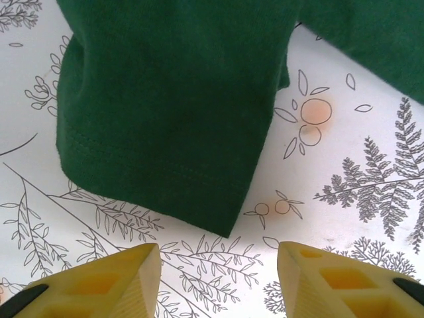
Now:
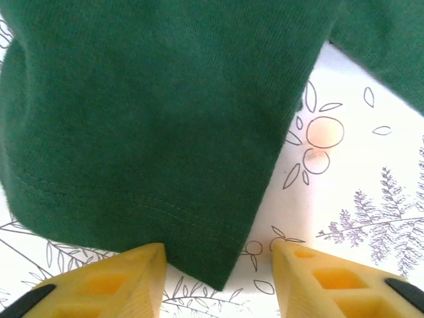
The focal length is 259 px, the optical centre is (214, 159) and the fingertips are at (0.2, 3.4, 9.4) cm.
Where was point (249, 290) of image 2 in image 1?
[259, 245]
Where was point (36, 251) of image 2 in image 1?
[88, 215]
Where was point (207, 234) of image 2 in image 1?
[215, 191]
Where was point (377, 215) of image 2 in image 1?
[363, 179]
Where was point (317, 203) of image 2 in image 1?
[312, 170]
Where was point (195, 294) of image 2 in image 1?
[215, 249]
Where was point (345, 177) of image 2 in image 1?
[334, 148]
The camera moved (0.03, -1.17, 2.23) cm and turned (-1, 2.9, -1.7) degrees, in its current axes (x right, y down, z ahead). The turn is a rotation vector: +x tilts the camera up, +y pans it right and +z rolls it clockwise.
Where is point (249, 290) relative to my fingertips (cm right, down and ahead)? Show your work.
In image 1: (259, 245)
Lens distortion: small
Without the rotation = (259, 245) rotated by (1, -2.9, 1.7) degrees = (243, 240)
Disparity in y = 240 − 290 = -50 px
Pixels from centre = 240 − 159 = 81 px
Depth = (focal length × move down − pixels from centre × move ahead) ÷ disparity = (259 × (-1.17) − 81 × 2.23) ÷ (-50) = (-303.03 − 180.63) ÷ (-50) = -483.66 ÷ (-50) = 9.7 cm
Right of the camera = (x − centre x) × depth ÷ focal length = (249 − 214) × 9.7 ÷ 259 = 1.3 cm
Down from the camera = (y − centre y) × depth ÷ focal length = (290 − 159) × 9.7 ÷ 259 = 4.9 cm
Offset = (right, down, depth) − fingertips = (1.3, 4.9, 9.7) − (0.2, 3.4, 9.4) = (1.1, 1.5, 0.3) cm
Between the fingers? maybe
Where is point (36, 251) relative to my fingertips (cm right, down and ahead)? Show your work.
In image 1: (88, 215)
Lens distortion: small
Without the rotation = (88, 215) rotated by (1, -2.9, 1.7) degrees = (70, 208)
Disparity in y = 208 − 251 = -43 px
Pixels from centre = 208 − 159 = 49 px
Depth = (focal length × move down − pixels from centre × move ahead) ÷ disparity = (259 × (-1.17) − 49 × 2.23) ÷ (-43) = (-303.03 − 109.27) ÷ (-43) = -412.3 ÷ (-43) = 9.6 cm
Right of the camera ≈ -6.7 cm
Down from the camera ≈ 3.5 cm
Offset = (right, down, depth) − fingertips = (-6.7, 3.5, 9.6) − (0.2, 3.4, 9.4) = (-6.9, 0.1, 0.2) cm
Between the fingers? no
